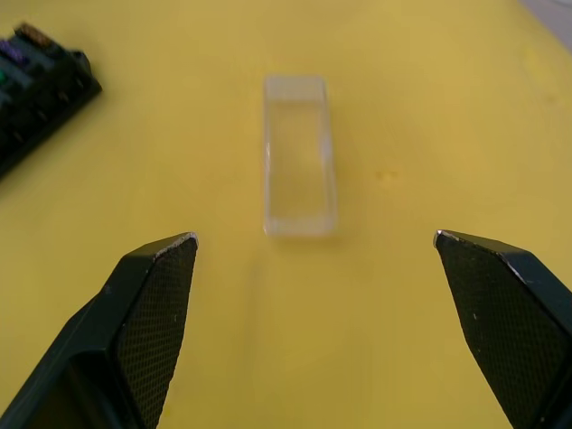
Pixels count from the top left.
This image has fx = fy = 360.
Find the depth of the point at (20,86). 18.2 cm.
Find the depth of the point at (332,173). 19.9 cm.
Find the depth of the point at (505,366). 7.1 cm.
Find the depth of the point at (4,135). 18.2 cm.
Find the depth of the point at (107,89). 21.3 cm.
Find the depth of the point at (161,332). 7.3 cm.
What's the z-distance of the point at (137,369) from the camera? 6.2 cm.
So how far is the point at (4,135) from the point at (137,369)? 18.4 cm.
